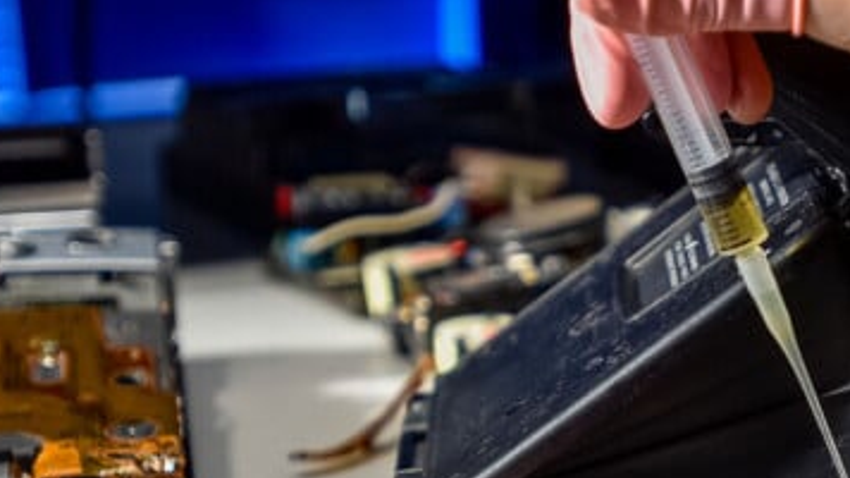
[INFO] the electronic device at <746, 469> depth: 535 mm
[INFO] proximity winner the syringe barrel vs pixel <213, 58>: The syringe barrel
[INFO] the syringe z-depth: 515 mm
[INFO] depth at pixel <812, 417>: 530 mm
[INFO] Euclidean distance the electronic device at <746, 469> to the syringe barrel at <686, 115>: 66 mm
[INFO] distance from camera to pixel <373, 216>: 770 mm
[INFO] depth to pixel <56, 142>: 748 mm
